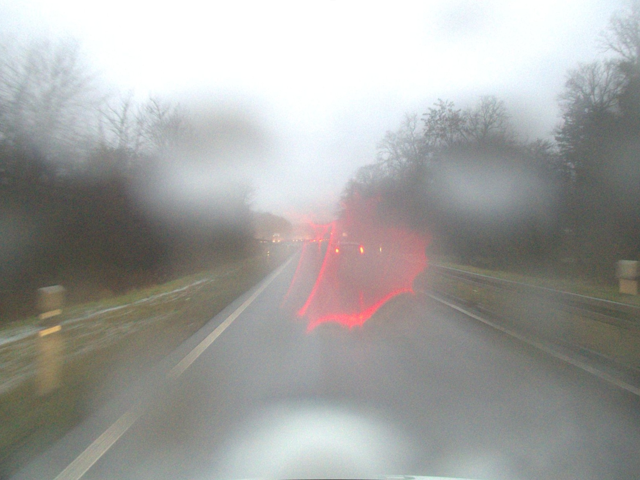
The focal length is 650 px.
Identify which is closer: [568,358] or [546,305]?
[568,358]

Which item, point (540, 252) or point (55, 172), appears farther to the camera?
point (540, 252)

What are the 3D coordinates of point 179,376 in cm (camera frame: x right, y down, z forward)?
(-160, 147, 738)

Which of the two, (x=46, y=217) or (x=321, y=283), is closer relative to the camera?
(x=46, y=217)

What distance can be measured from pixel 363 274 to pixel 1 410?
78.4 ft

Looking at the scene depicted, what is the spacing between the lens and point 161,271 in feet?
110

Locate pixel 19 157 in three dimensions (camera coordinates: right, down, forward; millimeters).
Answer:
(-9726, -2558, 21084)

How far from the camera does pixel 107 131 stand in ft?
94.3

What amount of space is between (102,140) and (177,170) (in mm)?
8163

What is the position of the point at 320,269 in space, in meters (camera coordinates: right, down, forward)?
(0.03, 1.25, 29.27)

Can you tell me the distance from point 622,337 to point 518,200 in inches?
1342

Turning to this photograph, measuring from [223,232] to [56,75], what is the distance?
32.3 metres

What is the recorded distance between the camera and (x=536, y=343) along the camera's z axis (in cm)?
1006

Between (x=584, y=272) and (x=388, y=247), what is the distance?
3194cm

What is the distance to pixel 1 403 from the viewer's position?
20.2ft

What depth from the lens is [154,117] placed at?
36699mm

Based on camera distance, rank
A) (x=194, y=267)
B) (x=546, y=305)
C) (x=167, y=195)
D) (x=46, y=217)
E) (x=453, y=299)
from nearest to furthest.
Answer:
(x=546, y=305)
(x=453, y=299)
(x=46, y=217)
(x=194, y=267)
(x=167, y=195)

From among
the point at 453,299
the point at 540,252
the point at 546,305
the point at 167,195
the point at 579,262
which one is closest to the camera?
the point at 579,262

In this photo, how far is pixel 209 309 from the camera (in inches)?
563

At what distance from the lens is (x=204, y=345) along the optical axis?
9325 millimetres

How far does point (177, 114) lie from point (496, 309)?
89.9ft

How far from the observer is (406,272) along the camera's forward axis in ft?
95.5

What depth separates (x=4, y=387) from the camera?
267 inches
